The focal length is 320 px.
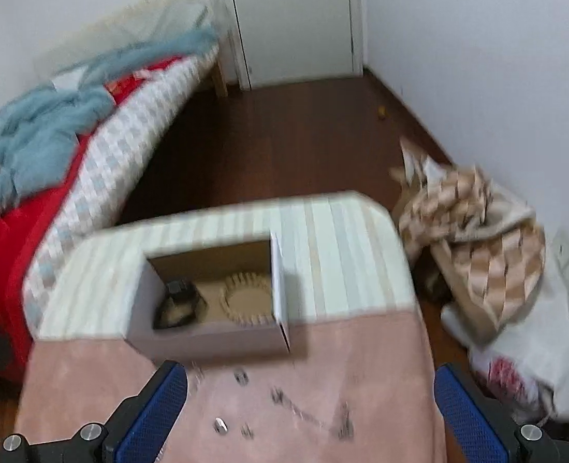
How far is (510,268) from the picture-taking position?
1.951 ft

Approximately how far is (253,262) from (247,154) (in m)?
1.20

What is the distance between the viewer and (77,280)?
18.54 inches

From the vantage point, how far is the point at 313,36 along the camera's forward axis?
1975mm

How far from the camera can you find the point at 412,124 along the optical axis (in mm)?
1506

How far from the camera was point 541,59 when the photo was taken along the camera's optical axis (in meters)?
0.50

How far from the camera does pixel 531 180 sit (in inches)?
25.93

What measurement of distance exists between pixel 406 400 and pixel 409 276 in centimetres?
16.6

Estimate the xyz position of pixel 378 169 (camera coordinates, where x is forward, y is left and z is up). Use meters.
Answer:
(1.295, -0.392, 0.268)

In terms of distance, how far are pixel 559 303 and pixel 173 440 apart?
0.81 m

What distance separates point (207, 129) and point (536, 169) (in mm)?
1665

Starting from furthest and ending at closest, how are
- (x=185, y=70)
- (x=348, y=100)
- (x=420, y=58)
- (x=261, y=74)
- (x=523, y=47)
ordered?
1. (x=261, y=74)
2. (x=348, y=100)
3. (x=185, y=70)
4. (x=420, y=58)
5. (x=523, y=47)

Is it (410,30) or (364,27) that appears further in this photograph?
(364,27)

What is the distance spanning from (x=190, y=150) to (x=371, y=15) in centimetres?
144.5

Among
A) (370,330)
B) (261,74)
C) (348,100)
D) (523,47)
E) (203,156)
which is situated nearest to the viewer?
(370,330)

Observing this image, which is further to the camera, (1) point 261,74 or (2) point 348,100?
(1) point 261,74

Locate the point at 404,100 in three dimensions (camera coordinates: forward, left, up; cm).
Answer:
(156.6, -63.3, 73.7)

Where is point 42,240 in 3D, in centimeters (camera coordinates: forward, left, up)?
(51.3, 49.3, 0.2)

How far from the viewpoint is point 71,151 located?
712 mm

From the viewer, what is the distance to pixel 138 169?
2.587 ft

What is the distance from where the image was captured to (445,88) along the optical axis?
1.07 m

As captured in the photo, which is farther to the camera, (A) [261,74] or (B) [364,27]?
(A) [261,74]

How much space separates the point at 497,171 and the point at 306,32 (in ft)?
5.68
